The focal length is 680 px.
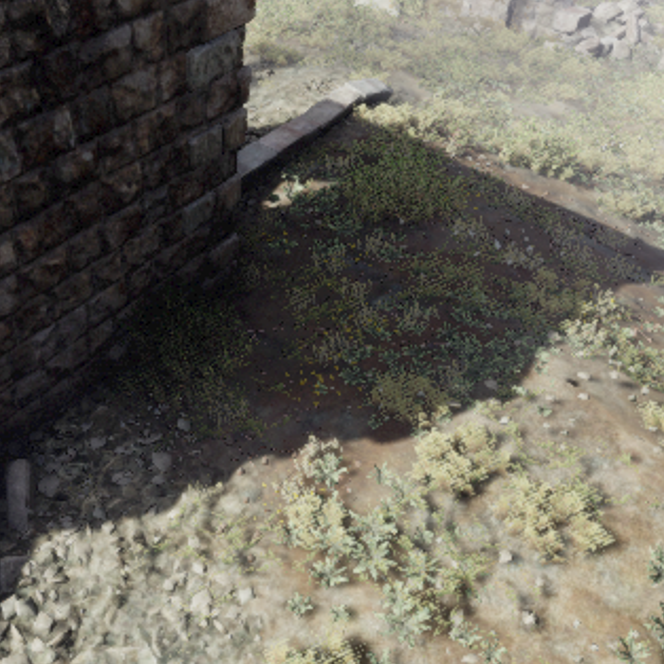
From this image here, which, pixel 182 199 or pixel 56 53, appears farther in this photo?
pixel 182 199

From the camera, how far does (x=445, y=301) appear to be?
8.44 meters

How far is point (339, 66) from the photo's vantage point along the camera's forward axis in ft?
49.1

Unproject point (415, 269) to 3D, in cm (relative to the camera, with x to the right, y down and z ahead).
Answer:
(96, -72, 875)

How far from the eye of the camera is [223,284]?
902 cm

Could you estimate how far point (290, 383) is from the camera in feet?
24.7

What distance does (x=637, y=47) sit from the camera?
1912cm

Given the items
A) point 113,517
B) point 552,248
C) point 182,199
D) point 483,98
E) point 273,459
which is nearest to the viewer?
point 113,517

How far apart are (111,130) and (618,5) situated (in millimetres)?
18766

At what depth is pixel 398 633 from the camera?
5291mm

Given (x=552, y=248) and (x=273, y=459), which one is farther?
(x=552, y=248)

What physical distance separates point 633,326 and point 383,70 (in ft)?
29.8

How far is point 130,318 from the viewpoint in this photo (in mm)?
7617

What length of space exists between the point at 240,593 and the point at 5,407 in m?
3.04

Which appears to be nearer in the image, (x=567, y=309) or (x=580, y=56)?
(x=567, y=309)

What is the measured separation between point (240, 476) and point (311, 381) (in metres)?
1.45

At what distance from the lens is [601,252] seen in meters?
10.0

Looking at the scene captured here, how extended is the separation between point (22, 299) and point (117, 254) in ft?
3.99

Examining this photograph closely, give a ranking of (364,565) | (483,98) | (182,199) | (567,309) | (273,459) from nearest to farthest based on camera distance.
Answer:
(364,565)
(273,459)
(182,199)
(567,309)
(483,98)

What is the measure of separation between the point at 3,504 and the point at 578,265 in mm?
7653

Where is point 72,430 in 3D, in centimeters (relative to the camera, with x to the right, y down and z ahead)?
(-289, 110, 710)

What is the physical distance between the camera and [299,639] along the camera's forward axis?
207 inches

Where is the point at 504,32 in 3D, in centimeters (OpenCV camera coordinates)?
(428, -766, 1946)
